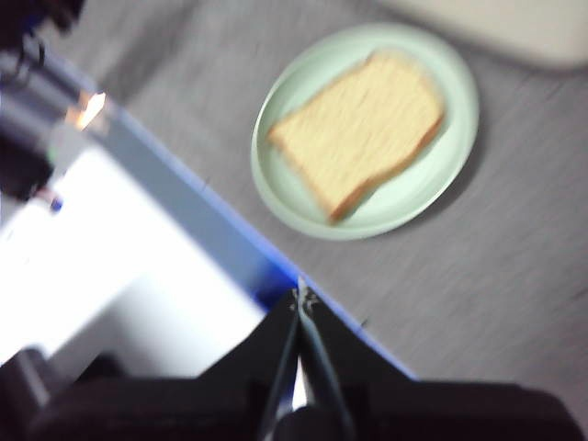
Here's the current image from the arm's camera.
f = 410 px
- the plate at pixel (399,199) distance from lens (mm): 364
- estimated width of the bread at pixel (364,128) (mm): 143
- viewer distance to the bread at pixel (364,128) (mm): 377
